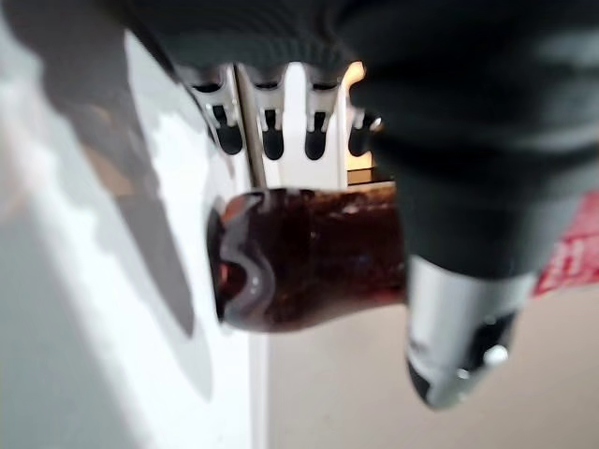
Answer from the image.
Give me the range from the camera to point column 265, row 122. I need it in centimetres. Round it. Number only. 17
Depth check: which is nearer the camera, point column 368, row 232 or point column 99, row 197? point column 99, row 197
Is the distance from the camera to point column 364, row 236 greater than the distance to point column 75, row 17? yes
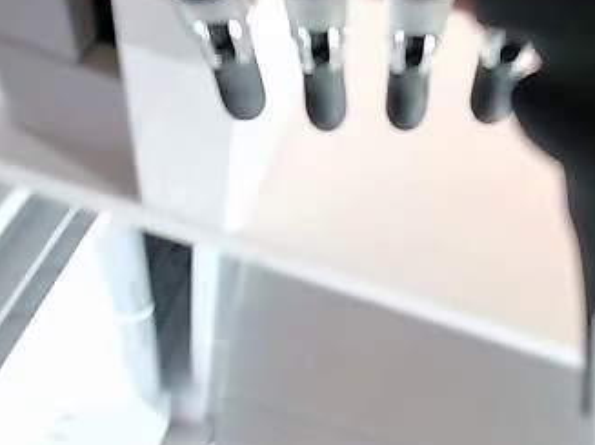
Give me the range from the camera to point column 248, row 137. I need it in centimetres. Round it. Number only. 26
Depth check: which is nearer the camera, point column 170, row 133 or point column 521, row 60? point column 521, row 60
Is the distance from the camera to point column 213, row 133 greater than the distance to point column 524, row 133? yes
